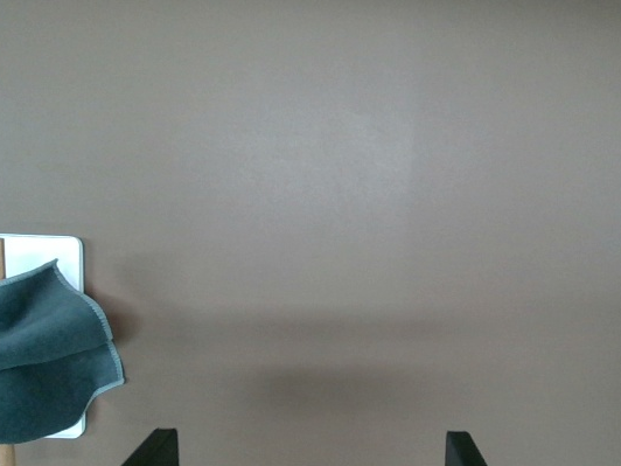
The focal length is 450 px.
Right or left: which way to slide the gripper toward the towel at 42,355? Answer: left
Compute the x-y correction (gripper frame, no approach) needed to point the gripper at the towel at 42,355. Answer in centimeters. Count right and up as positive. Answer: (-29.1, -5.1)
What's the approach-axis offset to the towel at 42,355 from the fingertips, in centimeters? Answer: 28.0
